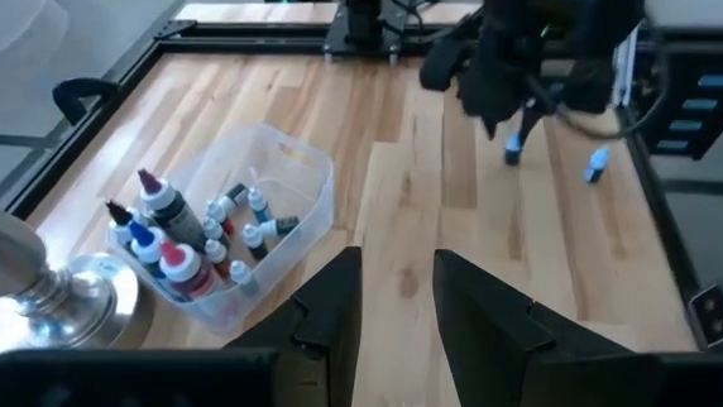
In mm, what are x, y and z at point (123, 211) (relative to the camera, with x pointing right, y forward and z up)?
(-201, 346, -7)

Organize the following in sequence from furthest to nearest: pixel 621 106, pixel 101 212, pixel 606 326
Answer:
1. pixel 621 106
2. pixel 101 212
3. pixel 606 326

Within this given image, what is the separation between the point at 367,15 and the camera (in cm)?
63.3

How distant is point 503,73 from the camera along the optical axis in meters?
0.36

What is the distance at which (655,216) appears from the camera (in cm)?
44.5

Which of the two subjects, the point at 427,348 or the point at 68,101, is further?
the point at 68,101

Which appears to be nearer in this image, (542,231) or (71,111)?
(542,231)

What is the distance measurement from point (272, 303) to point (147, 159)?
0.30 meters

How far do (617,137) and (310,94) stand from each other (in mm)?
433

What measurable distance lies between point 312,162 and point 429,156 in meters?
0.15

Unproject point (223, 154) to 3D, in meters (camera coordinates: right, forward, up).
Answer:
(-0.189, 0.560, 0.067)

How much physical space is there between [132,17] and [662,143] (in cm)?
321.3

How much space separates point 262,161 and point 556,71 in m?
0.36

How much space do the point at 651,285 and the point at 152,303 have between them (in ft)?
1.62

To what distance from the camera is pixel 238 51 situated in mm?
721

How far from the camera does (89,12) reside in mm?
2904

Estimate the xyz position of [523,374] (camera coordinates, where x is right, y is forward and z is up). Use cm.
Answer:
(2.4, 6.1, -2.6)

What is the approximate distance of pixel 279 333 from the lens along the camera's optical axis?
0.06 m

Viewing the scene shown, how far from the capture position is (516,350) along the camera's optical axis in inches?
2.46

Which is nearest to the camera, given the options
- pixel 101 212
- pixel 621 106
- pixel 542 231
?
pixel 542 231

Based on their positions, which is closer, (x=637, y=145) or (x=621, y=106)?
(x=637, y=145)

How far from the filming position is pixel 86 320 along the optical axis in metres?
0.36

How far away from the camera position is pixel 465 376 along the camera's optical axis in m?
0.08
